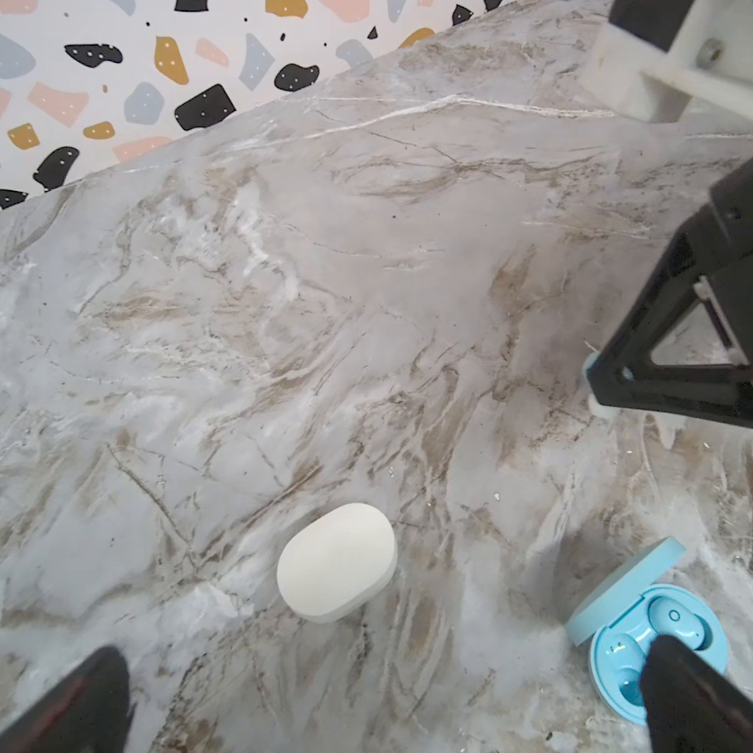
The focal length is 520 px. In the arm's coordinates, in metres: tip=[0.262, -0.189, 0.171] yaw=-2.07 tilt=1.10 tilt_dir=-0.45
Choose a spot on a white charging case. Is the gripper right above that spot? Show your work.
White charging case: at (338, 562)
Spot straight below the gripper: (420, 732)
Gap right in the picture ≈ -0.035 m
Gap up in the picture ≈ 0.062 m
Picture right, in the arm's axes = (cos(yaw), sin(yaw)) = (cos(-2.07), sin(-2.07)) = (-0.479, -0.878)
Picture up, in the arm's axes = (-sin(yaw), cos(yaw)) = (0.878, -0.479)
Move = gap right * picture right + gap up * picture up = -0.035 * (-0.479, -0.878) + 0.062 * (0.878, -0.479) = (0.071, 0.001) m
New position = tip + move = (0.262, -0.189) + (0.071, 0.001) = (0.333, -0.188) m
Distance to move = sqrt(0.071^2 + 0.001^2) = 0.071 m
Lined up (within 0.02 m)? 0.071 >= 0.02, so no
